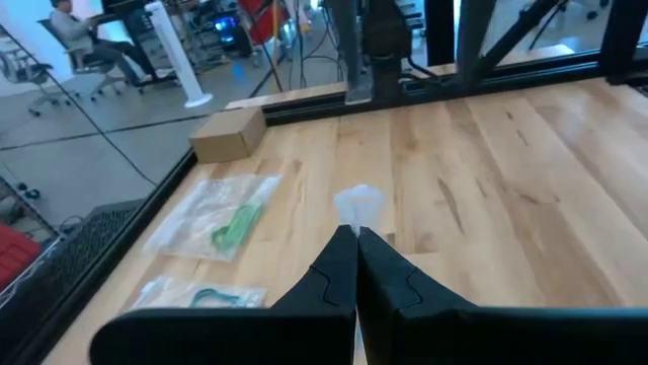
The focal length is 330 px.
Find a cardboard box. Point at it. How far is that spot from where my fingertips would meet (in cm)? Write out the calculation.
Where the fingertips would meet: pixel (357, 243), depth ≈ 11.0 cm
Cardboard box: pixel (226, 140), depth ≈ 56.9 cm
Forward = object depth - fingertip depth = 56.9 - 11.0 = 45.9 cm
Right of the fingertips ≈ -18.4 cm
Down from the fingertips ≈ -9.7 cm
Distance = √(forward² + right² + down²) = √(45.9² + (-18.4)² + (-9.7)²) = 50.4 cm
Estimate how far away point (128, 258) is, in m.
0.433
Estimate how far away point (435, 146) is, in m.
0.483
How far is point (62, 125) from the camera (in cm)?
380.5
